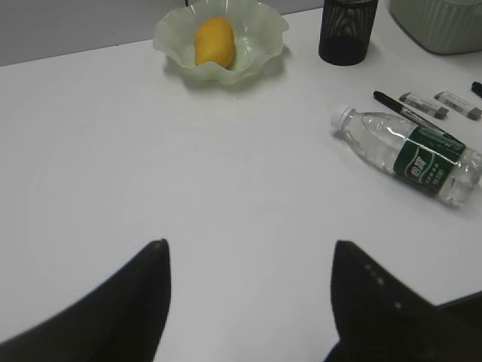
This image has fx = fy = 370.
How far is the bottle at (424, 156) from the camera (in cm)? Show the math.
Physical size ≈ 17.4 cm
Edge pixels: (335, 110), (477, 184)
Size in pixels = √((477 − 335)² + (184 − 110)²) = 160 px
Depth = focal length × physical size ÷ size in pixels = 370 × 17.4 ÷ 160 = 40.2 cm
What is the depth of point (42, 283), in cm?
37.7
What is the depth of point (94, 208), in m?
0.435
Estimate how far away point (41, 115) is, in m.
0.549
